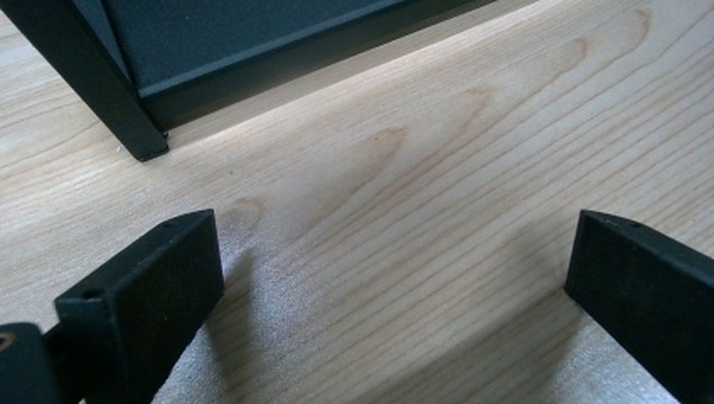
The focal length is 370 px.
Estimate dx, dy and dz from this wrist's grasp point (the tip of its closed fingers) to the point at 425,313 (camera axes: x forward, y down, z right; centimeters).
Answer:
(0.7, 2.9, 1.3)

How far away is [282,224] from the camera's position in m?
0.133

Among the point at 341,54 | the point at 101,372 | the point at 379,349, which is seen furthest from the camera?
the point at 341,54

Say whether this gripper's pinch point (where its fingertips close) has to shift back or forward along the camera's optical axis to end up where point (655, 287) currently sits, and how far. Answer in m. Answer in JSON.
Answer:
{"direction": "back", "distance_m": 0.045}

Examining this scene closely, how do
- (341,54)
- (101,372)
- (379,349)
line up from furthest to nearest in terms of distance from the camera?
(341,54) > (379,349) > (101,372)

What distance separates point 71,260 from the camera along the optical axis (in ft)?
0.414

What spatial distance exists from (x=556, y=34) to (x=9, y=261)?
9.63 inches

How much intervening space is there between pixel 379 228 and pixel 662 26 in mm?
178

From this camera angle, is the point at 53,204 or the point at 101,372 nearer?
the point at 101,372

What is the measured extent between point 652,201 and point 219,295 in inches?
6.14

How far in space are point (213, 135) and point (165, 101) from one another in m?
0.021

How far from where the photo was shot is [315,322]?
119 mm

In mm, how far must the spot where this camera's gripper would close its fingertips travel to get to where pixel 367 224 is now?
20

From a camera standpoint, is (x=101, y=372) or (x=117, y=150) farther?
(x=117, y=150)

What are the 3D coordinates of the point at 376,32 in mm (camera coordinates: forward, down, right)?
(160, -75, 8)

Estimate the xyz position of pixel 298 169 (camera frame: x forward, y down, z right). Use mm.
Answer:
(142, -13, -23)

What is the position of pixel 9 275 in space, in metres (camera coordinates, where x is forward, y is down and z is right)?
(0.123, 0.025, -0.118)

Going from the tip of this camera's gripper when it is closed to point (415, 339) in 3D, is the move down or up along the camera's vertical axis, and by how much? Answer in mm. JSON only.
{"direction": "down", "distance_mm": 36}

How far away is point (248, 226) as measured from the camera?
0.132 metres

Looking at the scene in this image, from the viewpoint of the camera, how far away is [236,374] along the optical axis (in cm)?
11.1

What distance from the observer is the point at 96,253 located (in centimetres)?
12.8

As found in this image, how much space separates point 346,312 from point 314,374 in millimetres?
21

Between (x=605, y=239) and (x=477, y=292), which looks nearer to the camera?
(x=605, y=239)

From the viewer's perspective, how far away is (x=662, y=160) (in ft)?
0.477

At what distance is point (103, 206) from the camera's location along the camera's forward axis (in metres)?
0.135

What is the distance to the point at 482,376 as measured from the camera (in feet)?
0.369

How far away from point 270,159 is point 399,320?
0.078 metres
